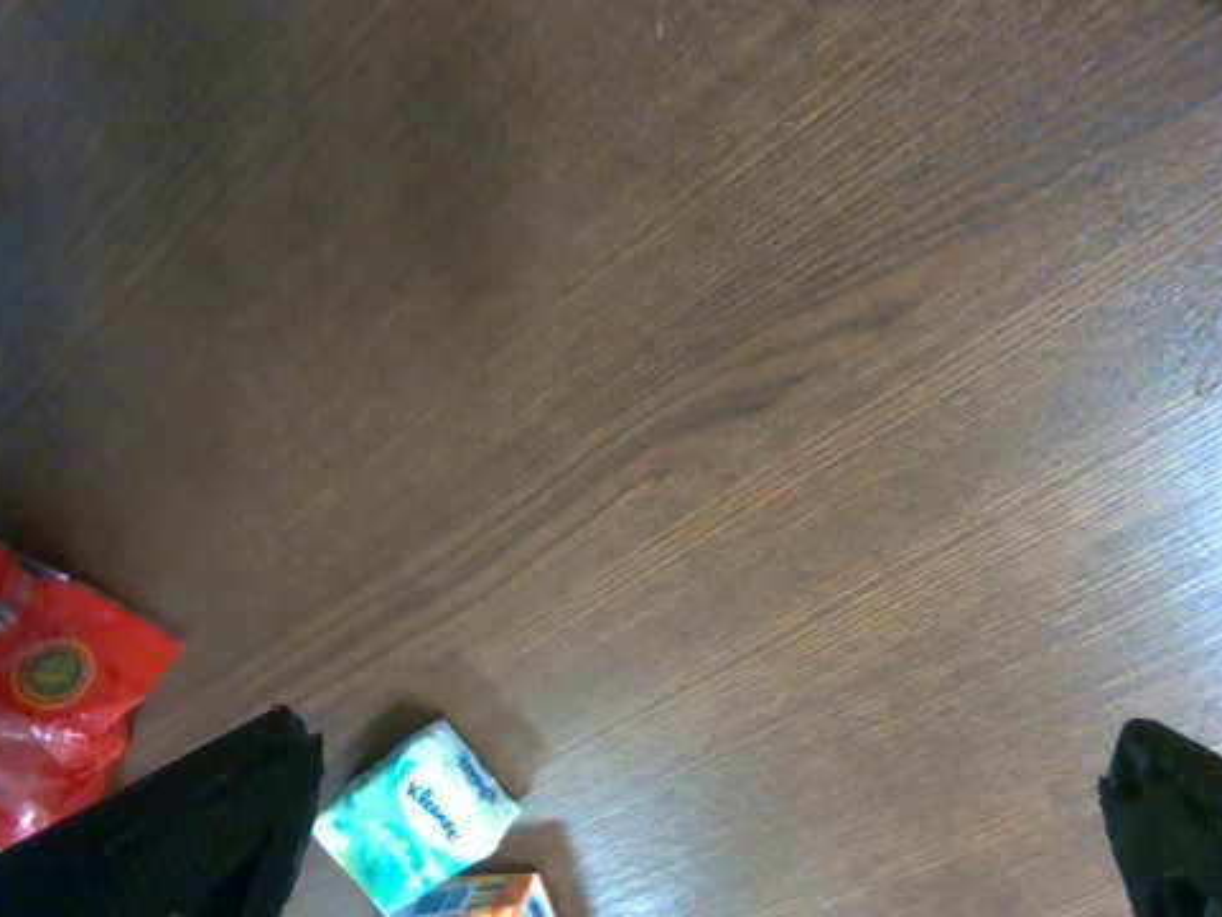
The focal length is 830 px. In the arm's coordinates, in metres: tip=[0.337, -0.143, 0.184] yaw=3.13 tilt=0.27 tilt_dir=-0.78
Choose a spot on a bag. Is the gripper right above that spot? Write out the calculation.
Bag: at (34, 666)
Going straight down, the gripper lands at: (823, 426)
Gap right in the image ≈ -0.321 m
Gap up in the image ≈ -0.113 m
Image right, in the arm's axes = (cos(yaw), sin(yaw)) = (cos(3.13), sin(3.13)) = (-1.000, 0.012)
Image up, in the arm's axes = (-sin(yaw), cos(yaw)) = (-0.012, -1.000)
Move = gap right * image right + gap up * image up = -0.321 * (-1.000, 0.012) + (-0.113) * (-0.012, -1.000) = (0.322, 0.109) m
Target = tip + move = (0.337, -0.143) + (0.322, 0.109) = (0.659, -0.034) m
Distance to move = sqrt(0.322^2 + 0.109^2) = 0.340 m
Lined up (within 0.02 m)? 0.340 >= 0.02, so no
